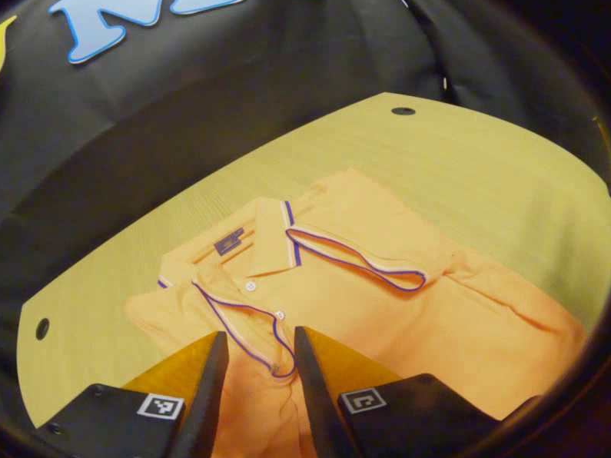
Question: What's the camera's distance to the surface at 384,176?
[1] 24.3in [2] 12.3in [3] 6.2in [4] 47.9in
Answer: 2

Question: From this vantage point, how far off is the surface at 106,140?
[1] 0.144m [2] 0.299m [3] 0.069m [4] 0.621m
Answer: 2

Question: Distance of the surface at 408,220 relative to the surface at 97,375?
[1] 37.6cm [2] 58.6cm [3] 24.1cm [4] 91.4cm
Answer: 1

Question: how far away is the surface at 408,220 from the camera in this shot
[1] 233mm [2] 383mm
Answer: 1

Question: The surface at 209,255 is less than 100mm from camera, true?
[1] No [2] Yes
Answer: 1

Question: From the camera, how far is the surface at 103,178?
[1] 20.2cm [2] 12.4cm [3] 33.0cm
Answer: 3

